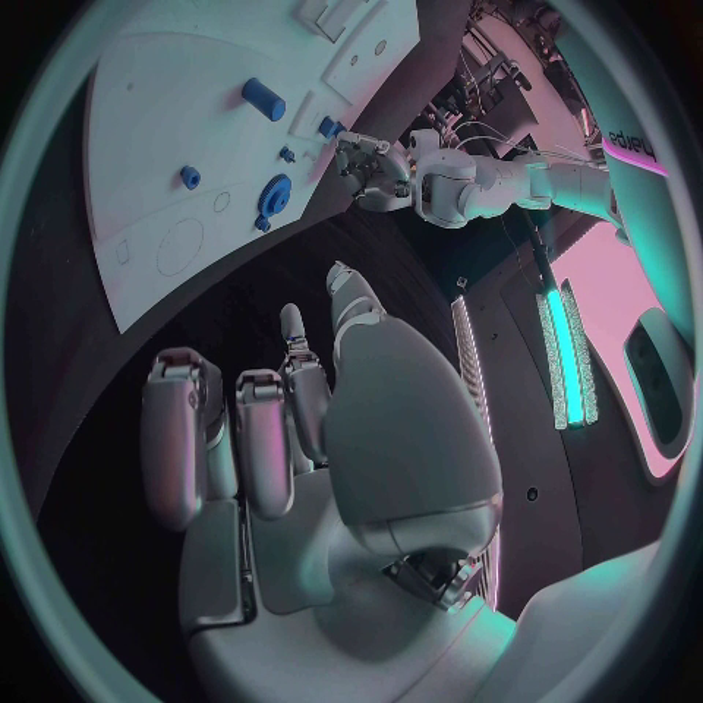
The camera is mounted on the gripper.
From where the picture was taken, the spot at pixel (284, 170) is about twenty-four centimetres away.
The spot at pixel (495, 415) and the spot at pixel (470, 280) differ in depth, and the closer of them is the spot at pixel (495, 415).
The depth at the spot at pixel (201, 226) is seventeen centimetres.
Ranking the spot at pixel (208, 170) and the spot at pixel (372, 264) by depth, the farther comes out as the spot at pixel (372, 264).
The distance of the spot at pixel (470, 280) from the spot at pixel (495, 415) is about one hundred seventy-six centimetres.
From the viewpoint of this photo, the spot at pixel (422, 245) is two hundred forty-six centimetres away.
